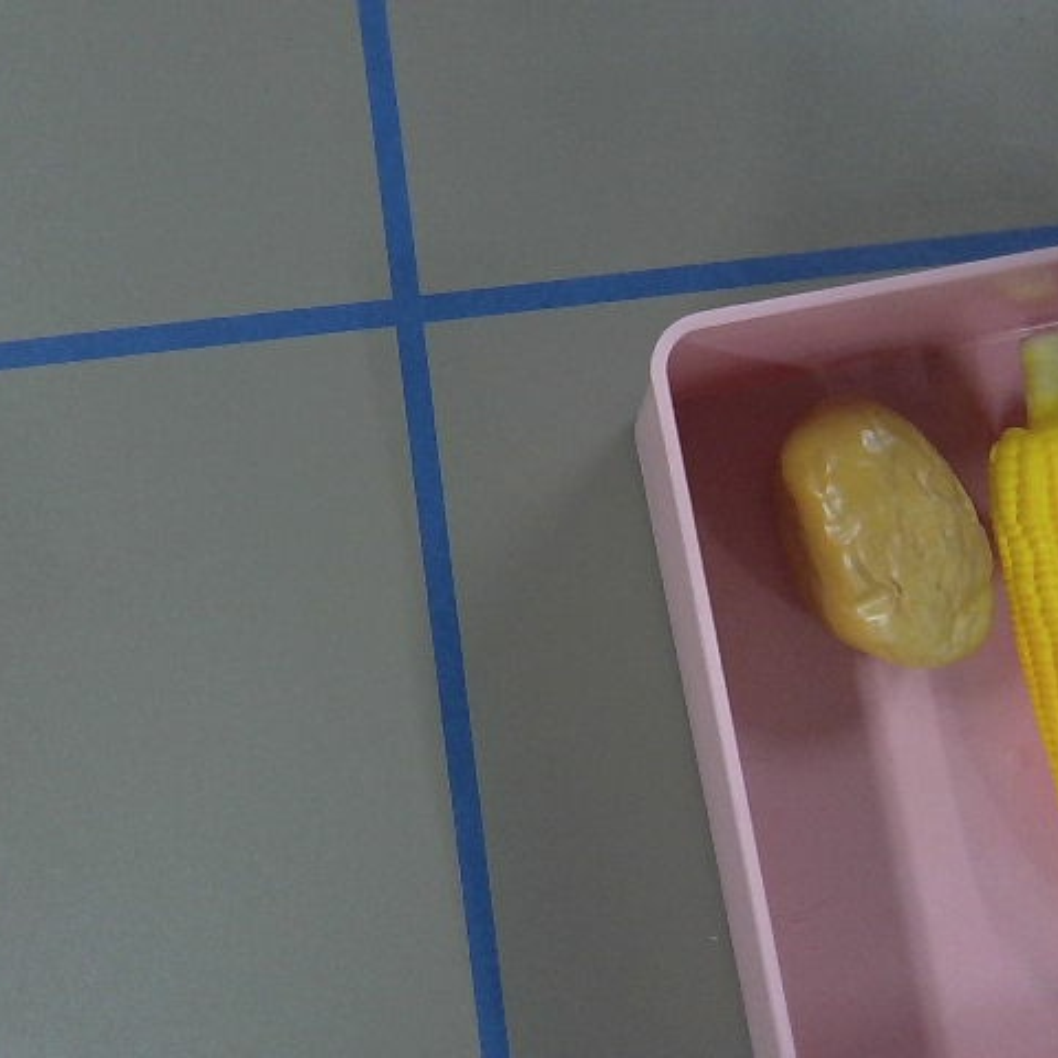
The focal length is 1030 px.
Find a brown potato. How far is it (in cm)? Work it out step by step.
Location: (884, 534)
Edge pixels: (833, 403), (934, 663)
Size in pixels = √((934 - 833)² + (663 - 403)²) = 279 px
True size ≈ 9.1 cm
Distance from the camera = focal length · true size / size in pixels = 1030 · 9.1 / 279 = 33.6 cm
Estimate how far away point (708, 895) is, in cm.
37.3
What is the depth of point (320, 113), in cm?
37.4
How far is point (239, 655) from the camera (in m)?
0.371
